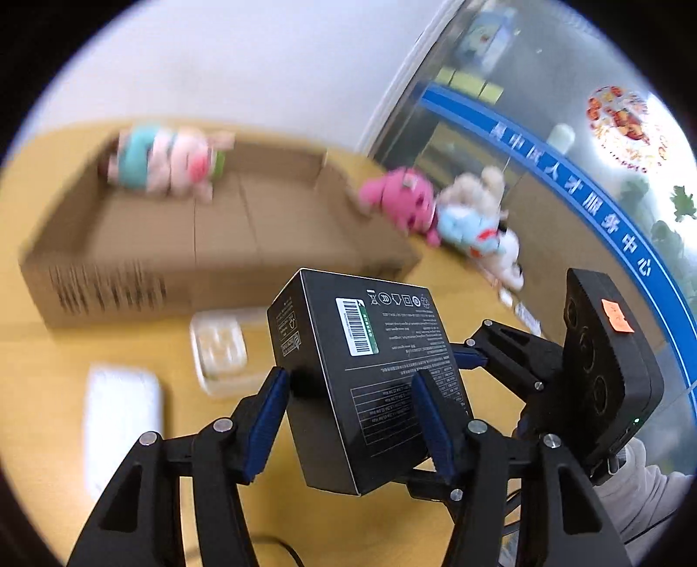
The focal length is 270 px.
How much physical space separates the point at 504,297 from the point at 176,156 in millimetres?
733

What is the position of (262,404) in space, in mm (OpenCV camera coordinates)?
(-31, 36, 87)

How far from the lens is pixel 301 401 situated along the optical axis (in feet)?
0.357

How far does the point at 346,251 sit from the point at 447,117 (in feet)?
2.586

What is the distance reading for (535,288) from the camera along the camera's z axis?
25.39 inches

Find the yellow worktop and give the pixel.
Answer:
(39, 349)

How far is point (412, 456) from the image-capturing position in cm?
10.2

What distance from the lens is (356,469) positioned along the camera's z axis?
0.286 feet

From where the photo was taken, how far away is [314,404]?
102mm

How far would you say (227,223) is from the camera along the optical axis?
0.322 metres

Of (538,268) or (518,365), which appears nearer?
(518,365)

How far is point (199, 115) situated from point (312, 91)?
37.3 cm

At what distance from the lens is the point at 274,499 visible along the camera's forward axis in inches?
6.04

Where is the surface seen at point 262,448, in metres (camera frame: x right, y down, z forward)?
(-0.028, 0.048, 0.074)

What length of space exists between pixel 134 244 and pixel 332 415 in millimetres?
289

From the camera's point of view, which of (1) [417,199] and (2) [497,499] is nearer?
(2) [497,499]

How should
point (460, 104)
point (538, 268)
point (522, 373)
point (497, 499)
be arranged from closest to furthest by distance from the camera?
point (497, 499)
point (522, 373)
point (538, 268)
point (460, 104)

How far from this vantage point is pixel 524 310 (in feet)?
1.977
